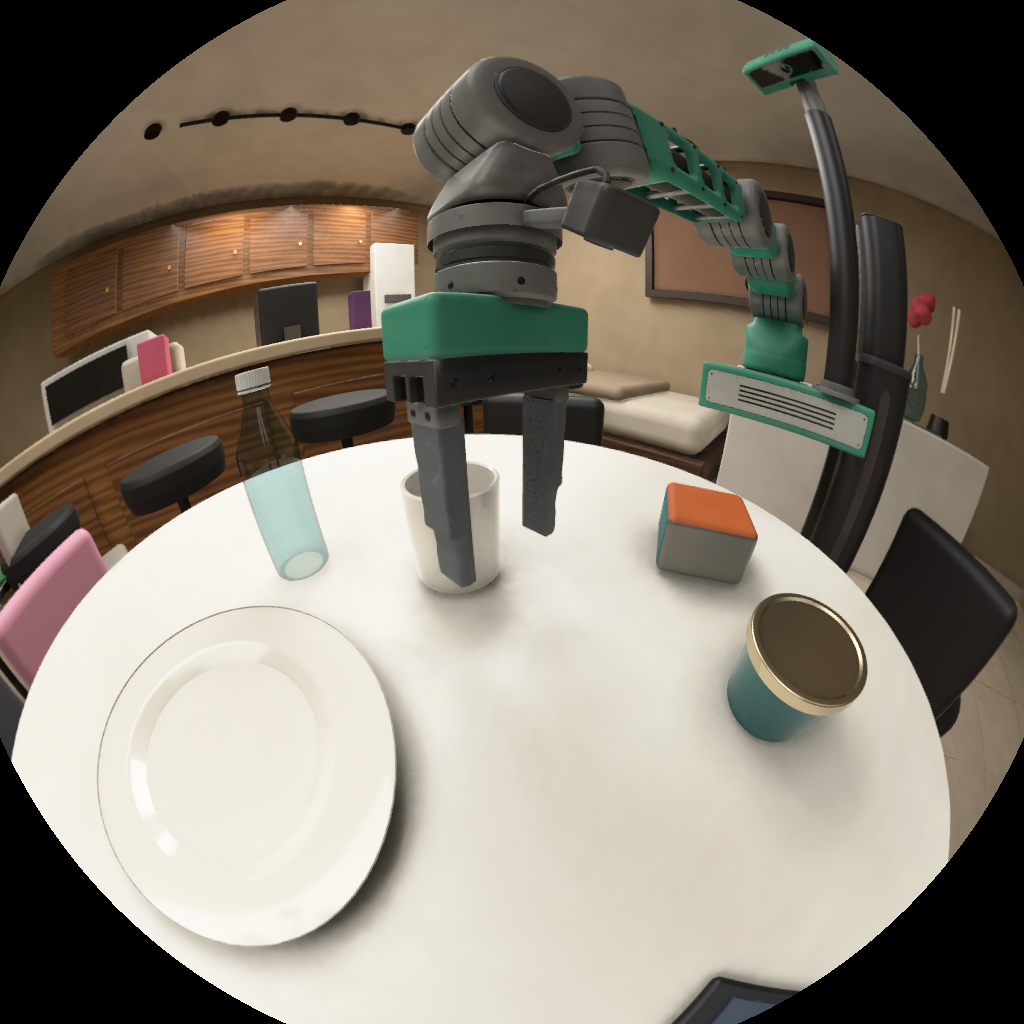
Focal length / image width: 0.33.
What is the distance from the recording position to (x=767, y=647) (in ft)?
0.459

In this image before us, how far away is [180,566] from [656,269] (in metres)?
3.606

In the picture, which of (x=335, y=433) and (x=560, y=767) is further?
(x=335, y=433)

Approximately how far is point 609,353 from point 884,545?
3016 millimetres

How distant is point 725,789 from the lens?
0.381 ft

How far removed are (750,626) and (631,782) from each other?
111mm

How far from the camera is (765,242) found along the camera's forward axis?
23.0 centimetres

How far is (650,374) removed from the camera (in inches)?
116.52

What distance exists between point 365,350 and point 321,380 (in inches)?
10.89

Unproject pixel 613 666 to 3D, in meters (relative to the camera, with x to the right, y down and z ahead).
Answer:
(0.070, 0.106, 0.208)

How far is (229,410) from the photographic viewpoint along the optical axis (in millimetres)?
1077

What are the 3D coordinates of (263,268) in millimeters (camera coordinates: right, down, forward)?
(-2309, -2262, 1936)

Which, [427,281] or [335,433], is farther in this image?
[427,281]

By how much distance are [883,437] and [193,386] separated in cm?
211.5

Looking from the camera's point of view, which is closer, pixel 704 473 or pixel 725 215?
pixel 725 215

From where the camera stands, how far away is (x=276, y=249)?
1.927 m

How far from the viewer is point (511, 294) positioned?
127mm

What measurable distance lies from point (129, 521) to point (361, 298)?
63.04 inches

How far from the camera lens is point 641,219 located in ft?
0.245

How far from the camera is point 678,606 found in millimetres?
254

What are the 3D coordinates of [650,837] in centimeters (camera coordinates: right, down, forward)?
(7.0, 16.4, 10.3)

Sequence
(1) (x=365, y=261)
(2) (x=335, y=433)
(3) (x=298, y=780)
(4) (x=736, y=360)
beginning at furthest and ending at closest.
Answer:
(1) (x=365, y=261) > (4) (x=736, y=360) > (2) (x=335, y=433) > (3) (x=298, y=780)

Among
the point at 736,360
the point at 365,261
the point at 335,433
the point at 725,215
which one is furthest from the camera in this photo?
the point at 365,261
